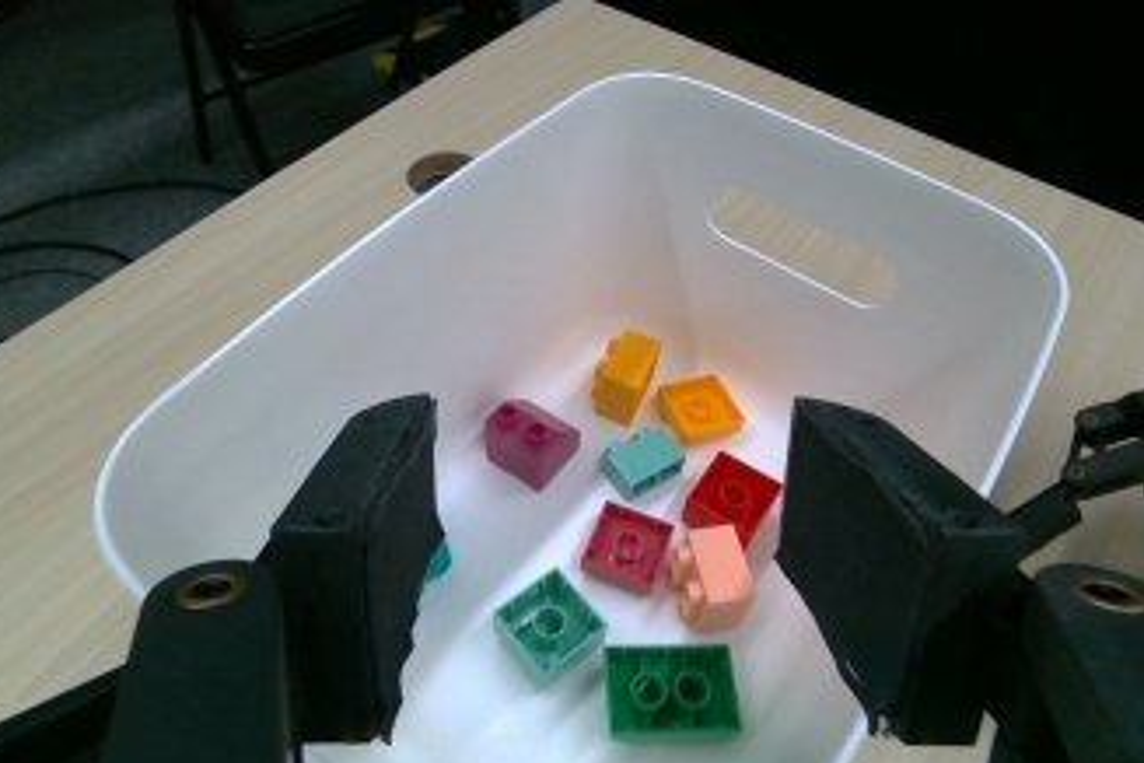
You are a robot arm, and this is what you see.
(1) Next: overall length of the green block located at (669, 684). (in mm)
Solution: About 47 mm.
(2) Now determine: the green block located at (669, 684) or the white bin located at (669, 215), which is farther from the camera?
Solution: The white bin.
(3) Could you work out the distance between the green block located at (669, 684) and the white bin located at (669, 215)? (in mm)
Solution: About 198 mm.
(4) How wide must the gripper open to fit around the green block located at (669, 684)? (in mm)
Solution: About 33 mm.
